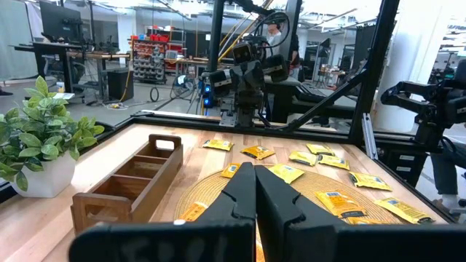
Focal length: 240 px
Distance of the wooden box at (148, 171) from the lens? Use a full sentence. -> From the viewpoint of this photo, the wooden box is 44.8 centimetres away.
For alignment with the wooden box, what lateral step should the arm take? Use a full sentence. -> The side-to-side move that centers the gripper on the wooden box is 17.6 centimetres to the left.
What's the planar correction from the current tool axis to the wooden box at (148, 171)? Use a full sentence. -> Aligning the claw with the wooden box at (148, 171) in the end effector's frame takes 17.6 centimetres to the left and 16.6 centimetres down.
